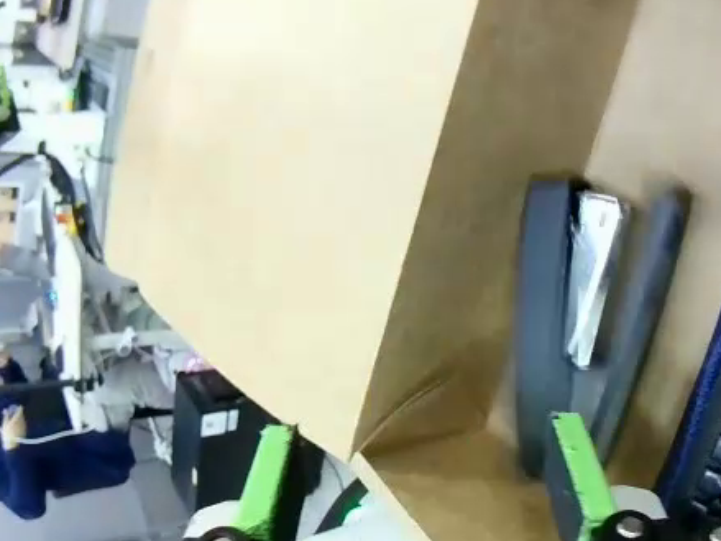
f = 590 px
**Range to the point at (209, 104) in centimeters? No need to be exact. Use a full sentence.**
In this image, the depth of the point at (209, 104) is roughly 27 cm.

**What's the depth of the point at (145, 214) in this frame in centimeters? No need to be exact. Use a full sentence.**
Seen from the camera, the point at (145, 214) lies at a depth of 32 cm.

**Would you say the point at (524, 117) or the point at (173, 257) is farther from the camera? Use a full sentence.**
Looking at the point at (524, 117) and the point at (173, 257), the one further back is the point at (173, 257).

